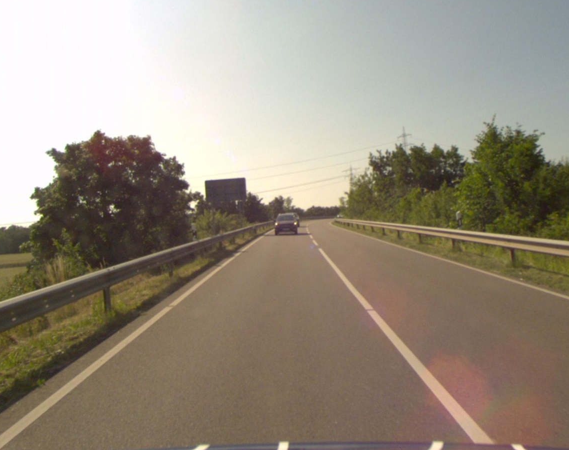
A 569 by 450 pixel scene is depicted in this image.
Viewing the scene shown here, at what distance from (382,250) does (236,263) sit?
20.7 feet

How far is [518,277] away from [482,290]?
4.94 feet

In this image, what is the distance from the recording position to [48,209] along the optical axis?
17.9 m

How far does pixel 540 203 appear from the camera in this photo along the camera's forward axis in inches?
613

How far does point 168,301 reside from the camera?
29.7 feet

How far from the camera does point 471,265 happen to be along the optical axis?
40.6 feet

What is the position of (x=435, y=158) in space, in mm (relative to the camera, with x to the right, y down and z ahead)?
(12252, -5369, 36715)

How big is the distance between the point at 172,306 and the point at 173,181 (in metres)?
13.6

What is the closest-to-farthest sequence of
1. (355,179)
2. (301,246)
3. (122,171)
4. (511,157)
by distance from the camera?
(511,157)
(122,171)
(301,246)
(355,179)

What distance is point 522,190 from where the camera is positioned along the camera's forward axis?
634 inches

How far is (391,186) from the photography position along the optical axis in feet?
130

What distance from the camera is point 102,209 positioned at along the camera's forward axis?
20201mm

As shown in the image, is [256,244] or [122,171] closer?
[122,171]

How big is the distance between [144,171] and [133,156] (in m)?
1.62

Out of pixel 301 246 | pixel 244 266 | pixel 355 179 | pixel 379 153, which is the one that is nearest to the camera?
pixel 244 266

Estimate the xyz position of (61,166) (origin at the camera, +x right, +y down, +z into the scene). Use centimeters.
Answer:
(-1053, -275, 2140)

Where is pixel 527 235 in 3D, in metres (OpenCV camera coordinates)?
(7.90, 0.34, 14.80)

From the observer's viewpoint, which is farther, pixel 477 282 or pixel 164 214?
pixel 164 214

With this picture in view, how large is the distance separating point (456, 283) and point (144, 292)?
7.04m

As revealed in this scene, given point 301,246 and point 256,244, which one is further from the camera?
point 256,244

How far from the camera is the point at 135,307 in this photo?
336 inches

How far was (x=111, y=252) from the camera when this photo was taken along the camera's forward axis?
2084 centimetres

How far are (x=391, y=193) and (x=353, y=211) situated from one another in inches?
866
